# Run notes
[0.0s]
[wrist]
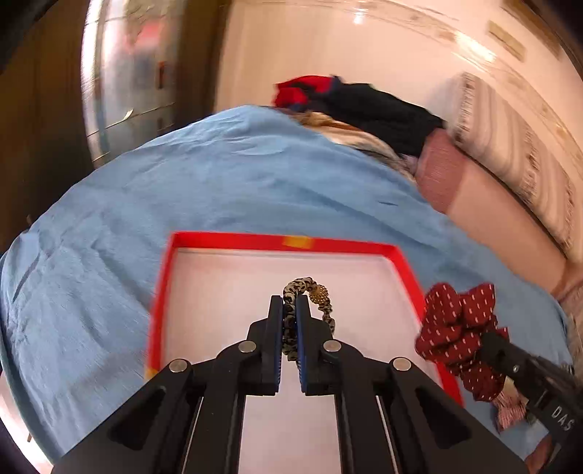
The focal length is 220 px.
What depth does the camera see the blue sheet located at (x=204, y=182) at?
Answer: 12.0 inches
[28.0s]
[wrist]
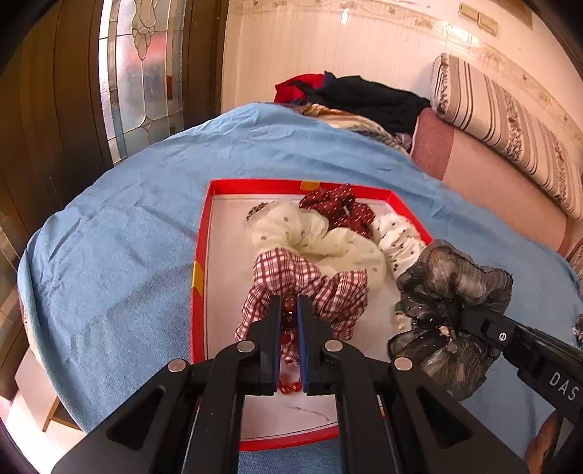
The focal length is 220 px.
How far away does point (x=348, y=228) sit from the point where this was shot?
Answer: 8.7 inches
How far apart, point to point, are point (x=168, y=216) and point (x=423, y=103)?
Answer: 31.5 inches
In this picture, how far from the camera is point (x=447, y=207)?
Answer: 14.1 inches
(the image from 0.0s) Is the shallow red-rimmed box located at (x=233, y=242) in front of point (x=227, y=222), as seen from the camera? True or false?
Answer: True
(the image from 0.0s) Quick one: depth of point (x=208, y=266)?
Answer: 8.0 inches
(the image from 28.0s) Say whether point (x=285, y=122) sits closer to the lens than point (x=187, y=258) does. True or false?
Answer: False
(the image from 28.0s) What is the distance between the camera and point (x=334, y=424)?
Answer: 4.7 inches
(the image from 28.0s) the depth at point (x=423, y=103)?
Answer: 21.3 inches
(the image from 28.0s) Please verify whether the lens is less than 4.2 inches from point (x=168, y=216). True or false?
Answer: False
